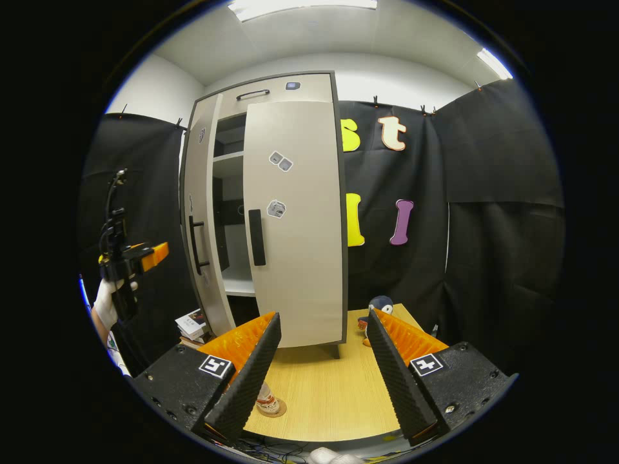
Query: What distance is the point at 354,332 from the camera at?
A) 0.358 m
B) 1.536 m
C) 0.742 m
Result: C) 0.742 m
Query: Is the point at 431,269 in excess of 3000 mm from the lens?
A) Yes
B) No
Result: B) No
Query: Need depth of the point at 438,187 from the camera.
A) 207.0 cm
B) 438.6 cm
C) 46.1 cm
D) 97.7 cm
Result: D) 97.7 cm
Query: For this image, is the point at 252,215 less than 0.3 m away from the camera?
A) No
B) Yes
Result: A) No
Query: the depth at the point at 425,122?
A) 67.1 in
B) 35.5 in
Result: B) 35.5 in
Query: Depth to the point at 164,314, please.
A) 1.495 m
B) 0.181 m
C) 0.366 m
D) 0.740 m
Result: D) 0.740 m
